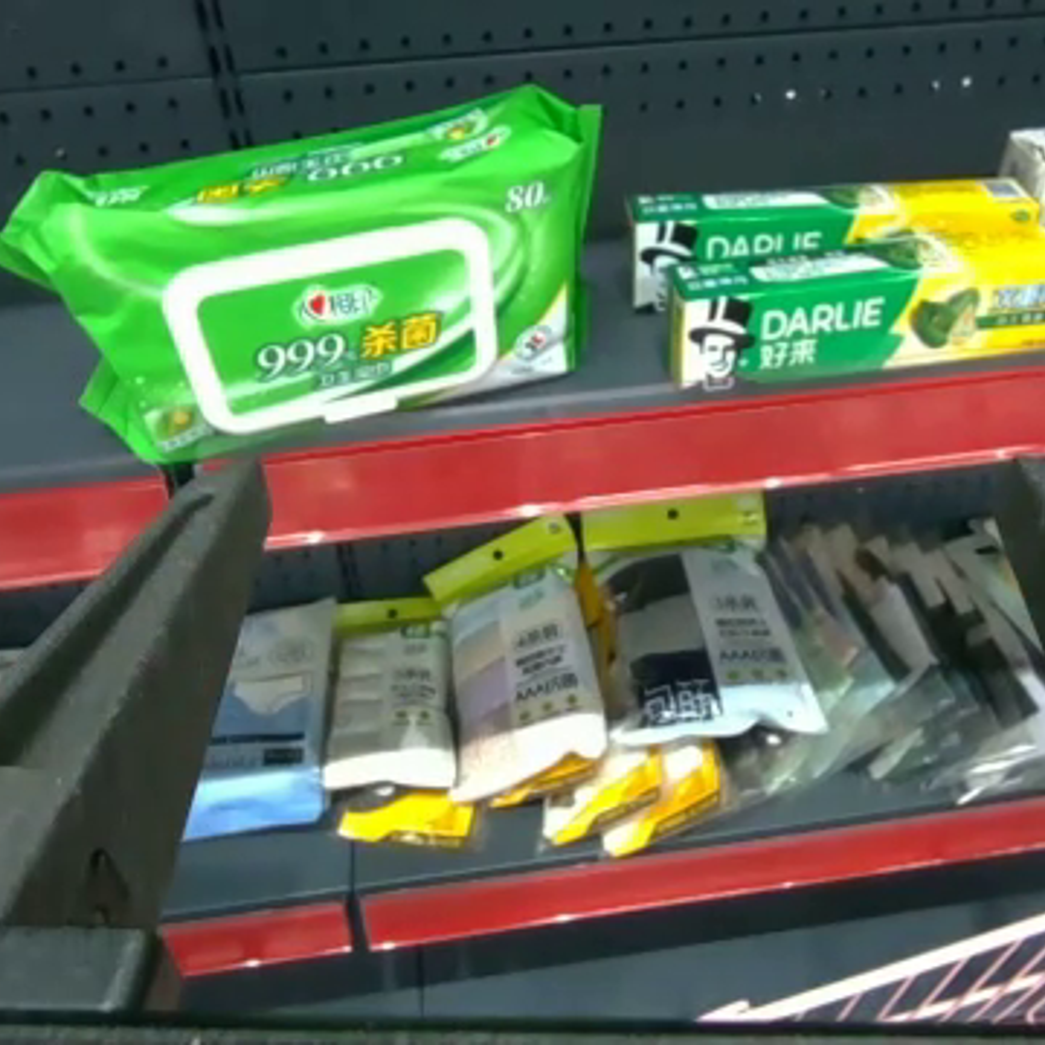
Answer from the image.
In real life, the green wipes pack is about 18.9 centimetres long.
Side to side, the width of the green wipes pack is about 10.7 centimetres.
The green wipes pack has a depth from the camera of 34.1 centimetres.
